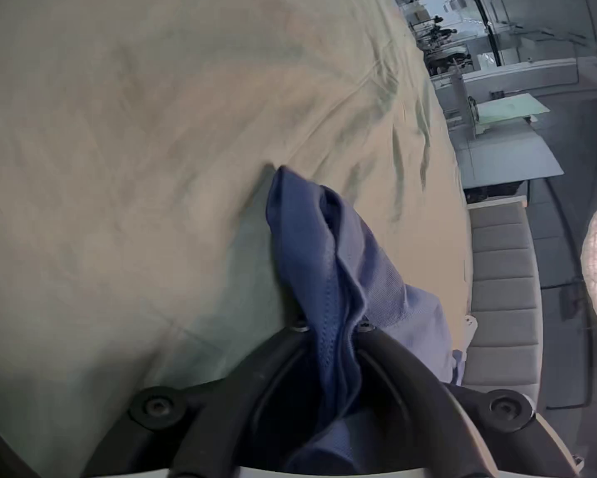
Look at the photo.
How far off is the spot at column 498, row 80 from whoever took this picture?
The distance between the lens and the spot at column 498, row 80 is 313.5 cm.

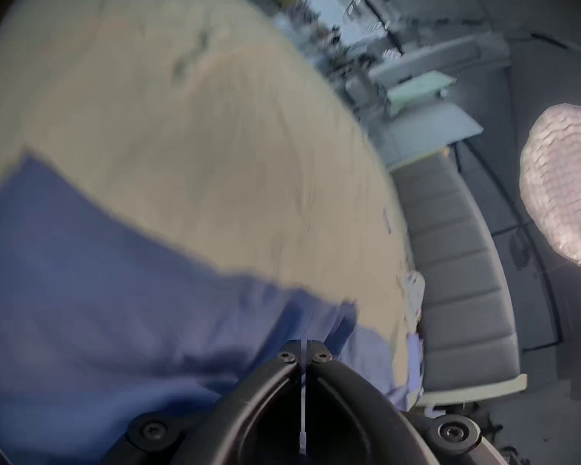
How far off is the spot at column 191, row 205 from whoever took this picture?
The distance between the lens and the spot at column 191, row 205 is 13.9 cm.

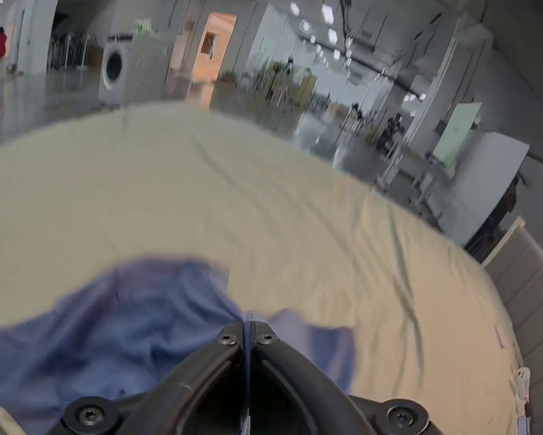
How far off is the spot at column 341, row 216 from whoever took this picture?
The distance between the lens and the spot at column 341, row 216 is 59.4 cm.

